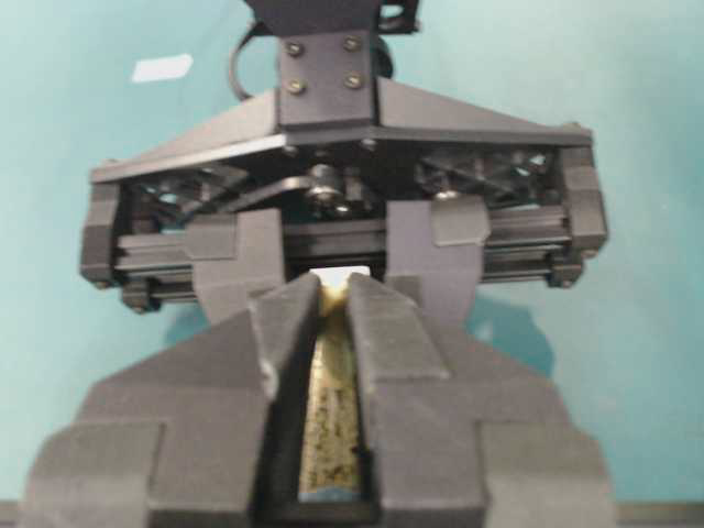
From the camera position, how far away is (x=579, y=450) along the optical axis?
0.256 feet

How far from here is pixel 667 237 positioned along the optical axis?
26.5cm

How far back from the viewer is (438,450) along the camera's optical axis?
7.8 centimetres

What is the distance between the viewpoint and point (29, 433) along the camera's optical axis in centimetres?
22.5

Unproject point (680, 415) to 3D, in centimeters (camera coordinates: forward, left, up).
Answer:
(21.7, -10.1, -4.3)

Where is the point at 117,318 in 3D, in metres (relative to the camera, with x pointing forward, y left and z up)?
(0.253, 0.081, -0.016)

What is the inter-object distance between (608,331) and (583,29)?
0.186 metres

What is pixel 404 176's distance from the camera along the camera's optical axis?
0.680 ft

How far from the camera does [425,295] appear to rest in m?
0.180

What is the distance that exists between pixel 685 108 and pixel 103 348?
260 mm

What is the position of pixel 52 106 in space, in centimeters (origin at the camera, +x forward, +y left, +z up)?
(33.4, 13.8, 7.9)

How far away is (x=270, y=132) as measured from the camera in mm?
192

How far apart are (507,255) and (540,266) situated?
0.012 metres

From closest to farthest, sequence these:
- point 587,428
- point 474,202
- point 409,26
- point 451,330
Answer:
point 451,330
point 474,202
point 587,428
point 409,26

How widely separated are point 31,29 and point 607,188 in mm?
302

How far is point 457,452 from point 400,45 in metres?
0.304

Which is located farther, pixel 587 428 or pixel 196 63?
pixel 196 63

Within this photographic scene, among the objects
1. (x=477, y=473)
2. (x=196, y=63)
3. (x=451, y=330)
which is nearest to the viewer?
(x=477, y=473)

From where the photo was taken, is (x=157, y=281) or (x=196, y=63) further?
(x=196, y=63)

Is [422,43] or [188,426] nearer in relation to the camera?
[188,426]

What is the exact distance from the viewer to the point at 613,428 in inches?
8.48

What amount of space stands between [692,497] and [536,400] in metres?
0.147

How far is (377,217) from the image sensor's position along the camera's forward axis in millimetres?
209
